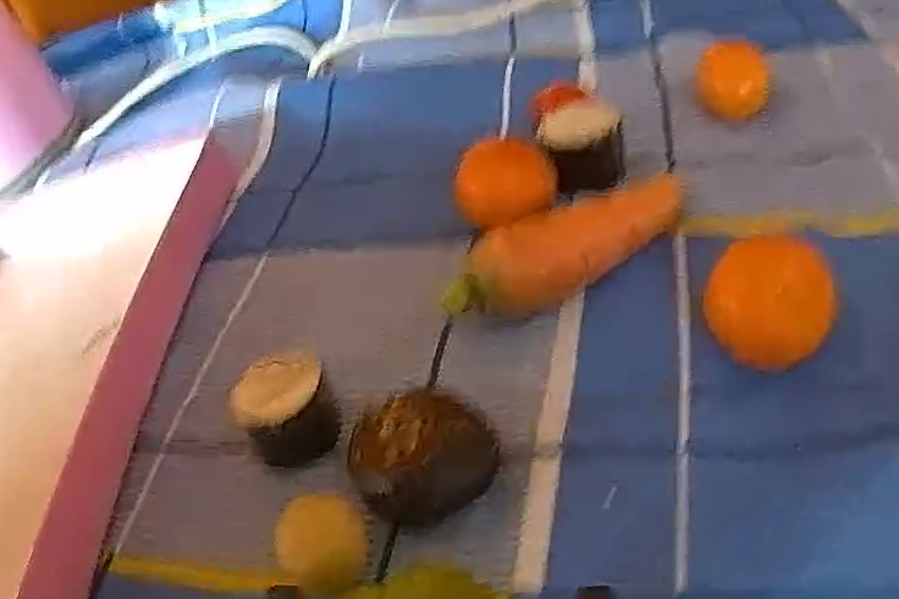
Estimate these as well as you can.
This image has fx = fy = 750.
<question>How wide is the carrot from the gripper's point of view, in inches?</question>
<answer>1.1</answer>
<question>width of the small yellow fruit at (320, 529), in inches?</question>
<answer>1.0</answer>
